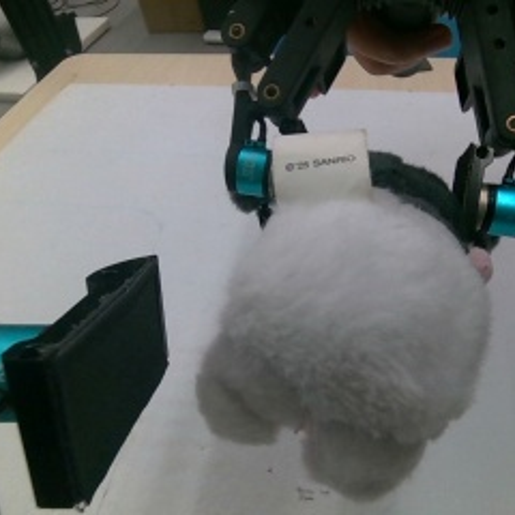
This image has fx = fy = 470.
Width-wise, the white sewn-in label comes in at 1.8 cm.
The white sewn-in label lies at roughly 8.5 cm from the camera.
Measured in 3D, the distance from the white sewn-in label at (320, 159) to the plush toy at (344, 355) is 3.6 cm.
